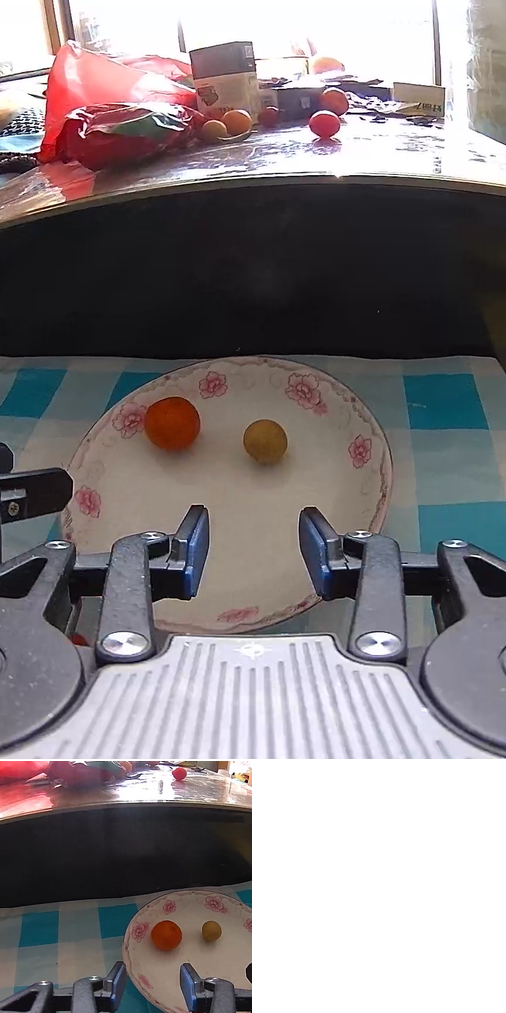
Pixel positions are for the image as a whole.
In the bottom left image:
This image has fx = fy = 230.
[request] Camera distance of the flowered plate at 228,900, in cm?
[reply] 29.9
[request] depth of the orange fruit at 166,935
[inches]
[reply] 10.1
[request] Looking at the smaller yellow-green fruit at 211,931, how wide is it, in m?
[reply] 0.025
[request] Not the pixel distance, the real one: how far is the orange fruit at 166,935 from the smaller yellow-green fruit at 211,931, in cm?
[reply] 5.7
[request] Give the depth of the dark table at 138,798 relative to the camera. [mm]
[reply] 247
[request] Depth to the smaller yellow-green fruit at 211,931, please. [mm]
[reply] 271
